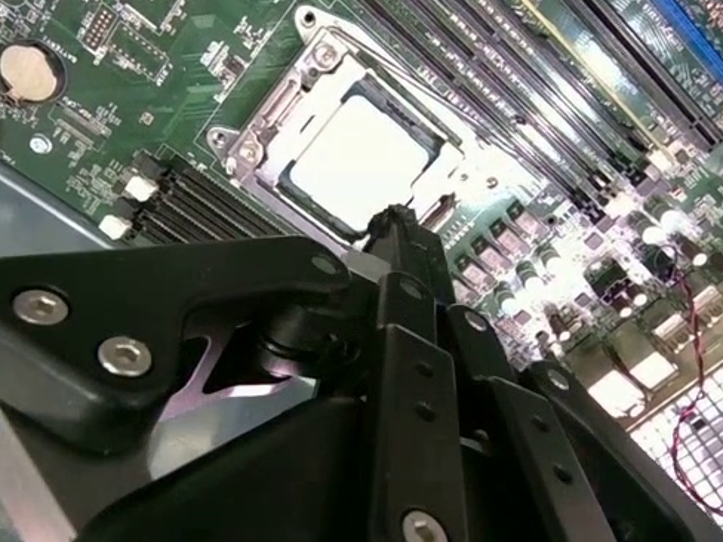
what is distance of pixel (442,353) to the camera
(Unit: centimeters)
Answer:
10.2 centimeters.
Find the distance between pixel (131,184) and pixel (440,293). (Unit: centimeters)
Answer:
13.8 centimeters.
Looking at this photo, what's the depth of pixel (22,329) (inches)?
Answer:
2.8 inches.
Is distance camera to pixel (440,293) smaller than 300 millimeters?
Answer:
Yes.
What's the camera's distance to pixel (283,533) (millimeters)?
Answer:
65 millimeters.
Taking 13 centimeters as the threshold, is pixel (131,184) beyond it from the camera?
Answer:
Yes.
